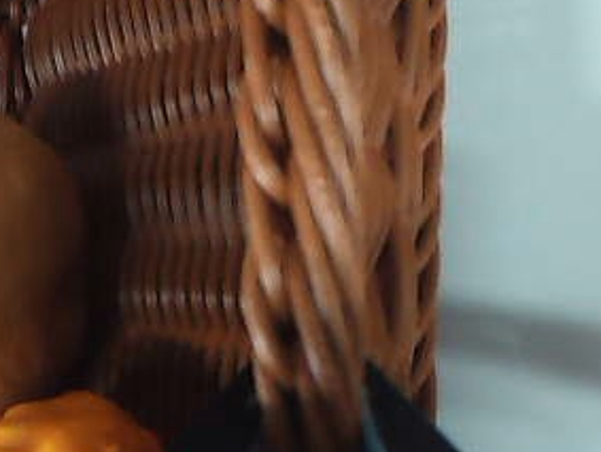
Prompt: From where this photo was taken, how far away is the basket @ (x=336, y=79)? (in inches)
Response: around 4.4 inches

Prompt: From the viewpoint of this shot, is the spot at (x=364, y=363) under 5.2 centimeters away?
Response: no

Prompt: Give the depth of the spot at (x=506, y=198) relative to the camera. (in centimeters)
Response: around 19.9 centimeters

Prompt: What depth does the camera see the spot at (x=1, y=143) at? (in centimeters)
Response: around 21.0 centimeters

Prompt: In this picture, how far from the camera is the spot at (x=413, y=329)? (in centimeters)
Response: around 14.5 centimeters

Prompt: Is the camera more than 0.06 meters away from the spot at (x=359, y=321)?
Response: yes

